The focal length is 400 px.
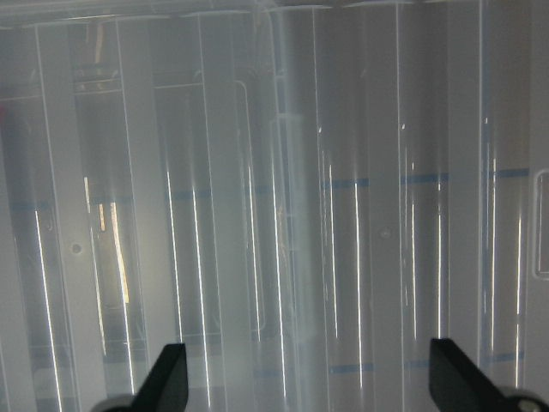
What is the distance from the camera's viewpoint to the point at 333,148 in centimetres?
48.3

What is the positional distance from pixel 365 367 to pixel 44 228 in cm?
44.1

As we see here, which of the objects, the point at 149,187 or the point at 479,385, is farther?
the point at 149,187

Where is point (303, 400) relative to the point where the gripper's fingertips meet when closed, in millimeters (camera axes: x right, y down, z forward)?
(23, 194, 357)

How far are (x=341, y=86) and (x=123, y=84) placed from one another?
25.7 centimetres

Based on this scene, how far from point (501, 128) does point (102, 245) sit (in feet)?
1.664

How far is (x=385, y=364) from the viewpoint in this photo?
1.689 feet

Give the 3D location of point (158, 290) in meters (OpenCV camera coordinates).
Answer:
(-0.147, 0.106, 0.499)

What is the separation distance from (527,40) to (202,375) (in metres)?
0.571

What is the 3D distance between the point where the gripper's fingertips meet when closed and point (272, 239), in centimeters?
33.4

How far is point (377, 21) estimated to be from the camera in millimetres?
466

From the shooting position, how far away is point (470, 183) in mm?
489

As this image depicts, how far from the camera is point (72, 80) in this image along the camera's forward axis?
46.7cm

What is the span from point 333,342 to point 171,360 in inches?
16.32

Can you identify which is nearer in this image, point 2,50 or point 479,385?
point 479,385

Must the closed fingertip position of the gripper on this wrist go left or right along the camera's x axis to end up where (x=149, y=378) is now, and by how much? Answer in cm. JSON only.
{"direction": "left", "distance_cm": 5.0}

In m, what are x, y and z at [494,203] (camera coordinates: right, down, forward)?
(0.270, -0.003, 0.493)

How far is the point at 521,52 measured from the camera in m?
0.472

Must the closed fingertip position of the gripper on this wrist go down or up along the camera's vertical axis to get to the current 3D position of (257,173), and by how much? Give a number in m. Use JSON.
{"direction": "up", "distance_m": 0.097}

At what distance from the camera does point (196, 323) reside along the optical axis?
0.504 metres

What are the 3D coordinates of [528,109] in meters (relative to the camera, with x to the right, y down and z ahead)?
(0.305, -0.117, 0.480)

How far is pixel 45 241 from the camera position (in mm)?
492

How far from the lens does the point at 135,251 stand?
1.616ft

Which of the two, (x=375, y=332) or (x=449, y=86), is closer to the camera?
(x=449, y=86)

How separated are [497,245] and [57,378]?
584 millimetres
